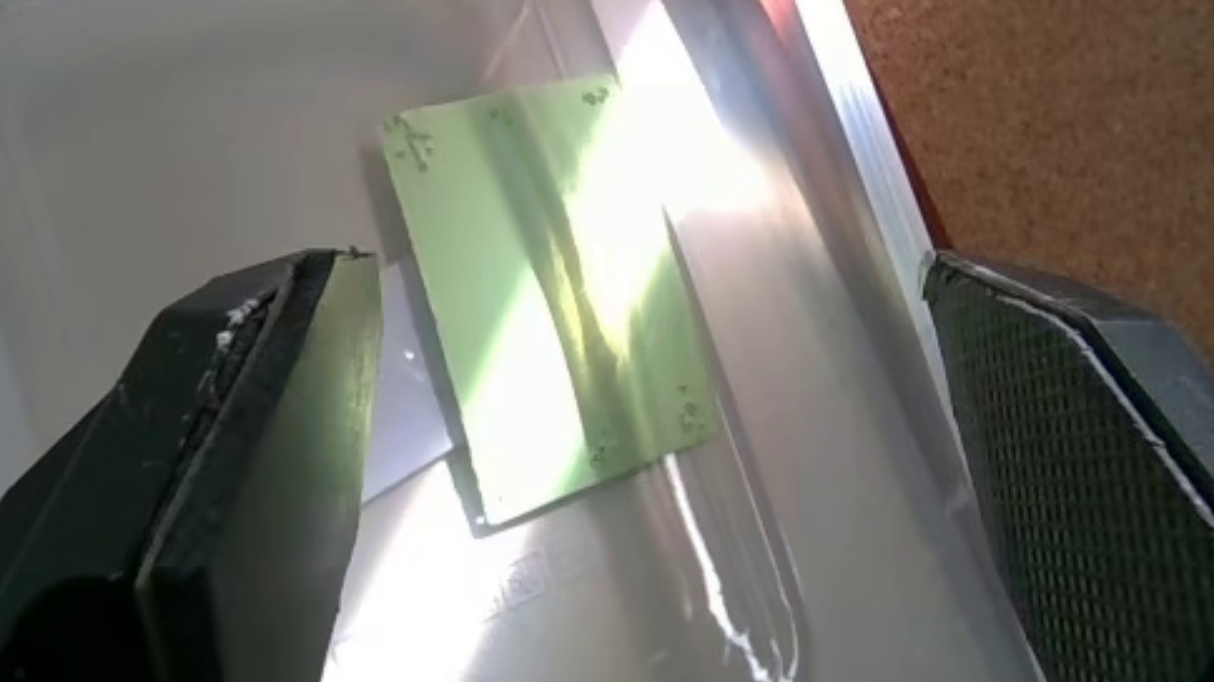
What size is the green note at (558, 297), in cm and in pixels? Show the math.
Real size ≈ 7.6 cm
Edges: (500, 91), (610, 480)
Size in pixels = √((610 − 500)² + (480 − 91)²) = 404 px
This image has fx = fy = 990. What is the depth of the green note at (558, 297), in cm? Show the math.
Distance = focal length × real size ÷ size in pixels = 990 × 7.6 ÷ 404 = 18.6 cm
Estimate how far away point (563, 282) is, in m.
0.187
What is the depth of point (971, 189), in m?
0.221
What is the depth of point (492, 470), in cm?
17.7
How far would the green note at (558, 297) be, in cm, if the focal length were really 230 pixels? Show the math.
Distance = focal length × real size ÷ size in pixels = 230 × 7.6 ÷ 404 = 4.3 cm
